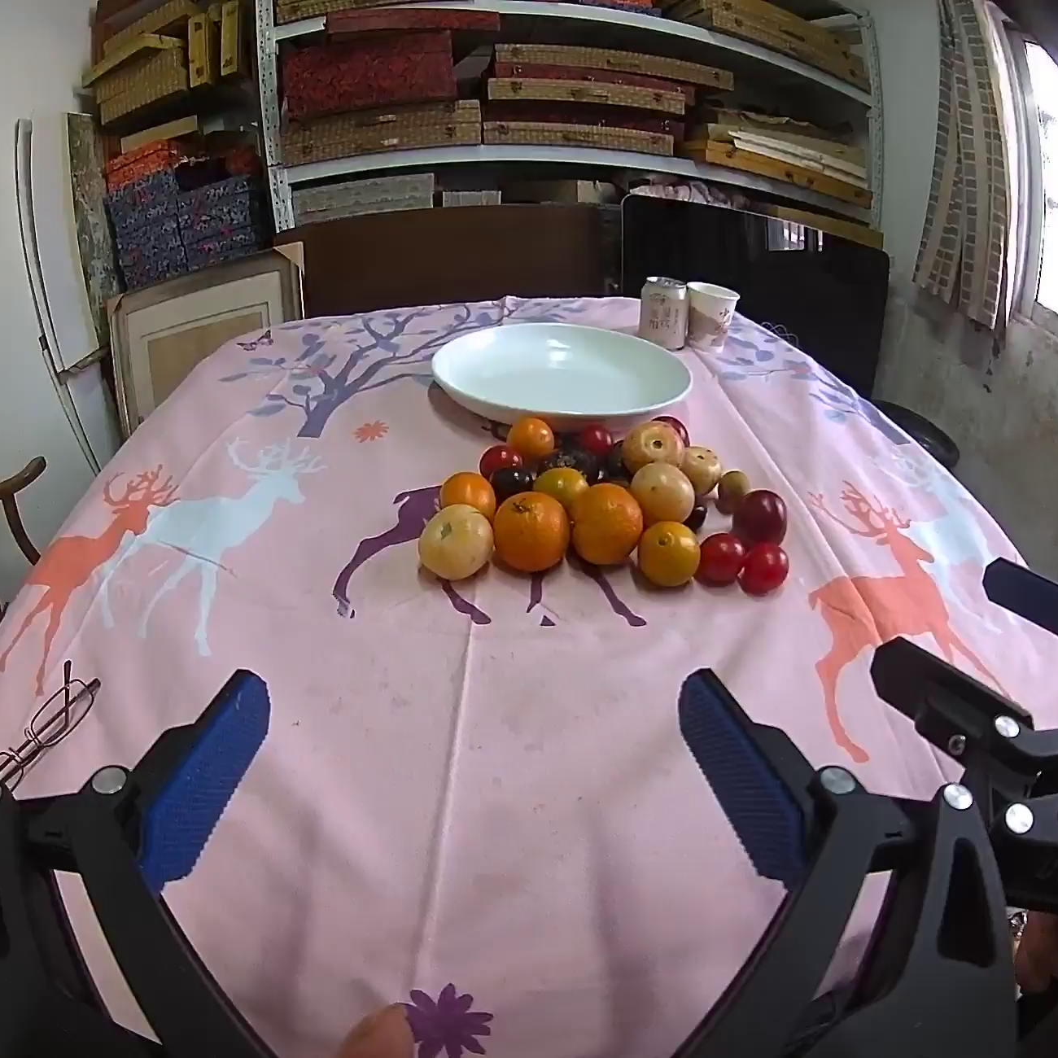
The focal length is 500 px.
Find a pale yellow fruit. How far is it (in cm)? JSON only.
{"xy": [455, 545], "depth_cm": 27.7}
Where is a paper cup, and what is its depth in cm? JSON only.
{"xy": [713, 303], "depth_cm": 53.8}
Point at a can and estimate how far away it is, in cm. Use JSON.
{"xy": [663, 306], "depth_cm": 55.6}
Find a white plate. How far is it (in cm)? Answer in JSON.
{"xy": [572, 376], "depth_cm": 50.3}
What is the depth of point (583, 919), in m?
0.14
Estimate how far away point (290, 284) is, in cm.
115.7
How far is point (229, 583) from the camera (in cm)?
28.8
